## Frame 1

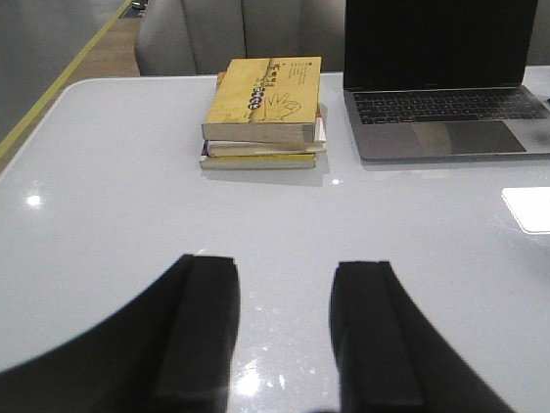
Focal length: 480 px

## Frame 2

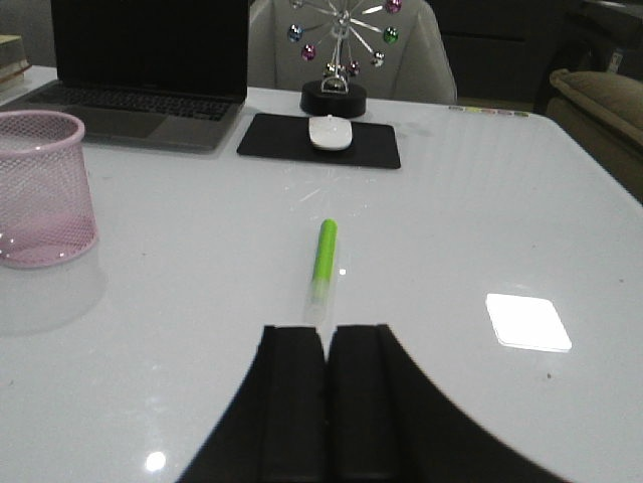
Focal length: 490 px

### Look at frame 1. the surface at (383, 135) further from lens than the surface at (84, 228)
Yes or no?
yes

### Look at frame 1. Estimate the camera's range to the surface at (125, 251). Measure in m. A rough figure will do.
I'd estimate 0.53 m.

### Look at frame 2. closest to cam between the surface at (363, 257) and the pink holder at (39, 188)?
the pink holder at (39, 188)

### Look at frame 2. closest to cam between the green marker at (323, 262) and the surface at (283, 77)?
It's the green marker at (323, 262).

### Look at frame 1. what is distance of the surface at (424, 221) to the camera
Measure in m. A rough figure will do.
That's 0.55 m.

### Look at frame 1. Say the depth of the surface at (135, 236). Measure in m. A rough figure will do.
Approximately 0.54 m.

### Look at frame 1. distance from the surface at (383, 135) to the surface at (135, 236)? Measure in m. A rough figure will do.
Around 0.36 m, point to point.

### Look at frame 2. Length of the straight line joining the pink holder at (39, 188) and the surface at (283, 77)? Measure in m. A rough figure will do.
Approximately 0.73 m.

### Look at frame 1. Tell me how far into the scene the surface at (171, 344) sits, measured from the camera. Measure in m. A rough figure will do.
Around 0.09 m.

